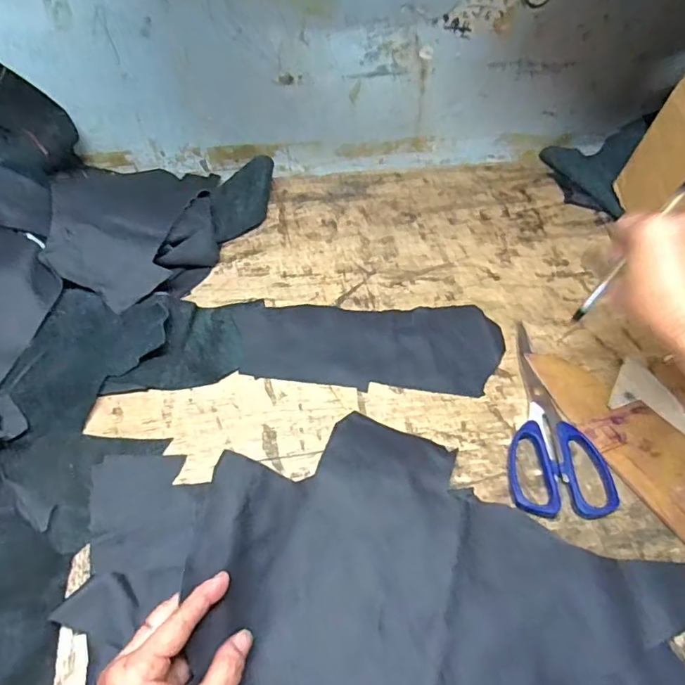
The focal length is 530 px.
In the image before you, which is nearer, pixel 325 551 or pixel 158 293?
pixel 325 551

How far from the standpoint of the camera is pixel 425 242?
1.914 feet

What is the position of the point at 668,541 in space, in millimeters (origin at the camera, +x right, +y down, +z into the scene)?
(250, 152, 405)

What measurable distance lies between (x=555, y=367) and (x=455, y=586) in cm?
22.5

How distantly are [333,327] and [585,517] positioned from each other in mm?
267

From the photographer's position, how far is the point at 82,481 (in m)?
0.40

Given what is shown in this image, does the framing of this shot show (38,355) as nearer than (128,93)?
Yes

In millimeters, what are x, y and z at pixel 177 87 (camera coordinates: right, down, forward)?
(-171, -265, 549)

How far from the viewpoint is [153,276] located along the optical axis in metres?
0.49

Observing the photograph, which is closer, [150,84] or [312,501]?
[312,501]

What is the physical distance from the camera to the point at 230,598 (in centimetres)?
34.0

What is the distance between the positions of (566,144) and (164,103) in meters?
0.49

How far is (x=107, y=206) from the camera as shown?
0.50 m

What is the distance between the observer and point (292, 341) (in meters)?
0.49

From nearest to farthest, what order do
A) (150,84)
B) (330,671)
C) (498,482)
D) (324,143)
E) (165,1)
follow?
(330,671), (498,482), (165,1), (150,84), (324,143)

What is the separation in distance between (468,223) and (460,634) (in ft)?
1.38

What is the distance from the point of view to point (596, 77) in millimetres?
649

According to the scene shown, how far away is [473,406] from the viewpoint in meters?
0.47

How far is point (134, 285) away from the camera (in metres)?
0.48

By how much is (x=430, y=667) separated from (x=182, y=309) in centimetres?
34.4

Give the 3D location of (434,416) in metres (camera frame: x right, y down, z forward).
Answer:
(0.080, 0.064, 0.458)

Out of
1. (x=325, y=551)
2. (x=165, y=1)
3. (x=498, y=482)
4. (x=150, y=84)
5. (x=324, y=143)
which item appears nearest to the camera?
(x=325, y=551)

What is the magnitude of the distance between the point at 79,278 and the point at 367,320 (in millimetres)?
267
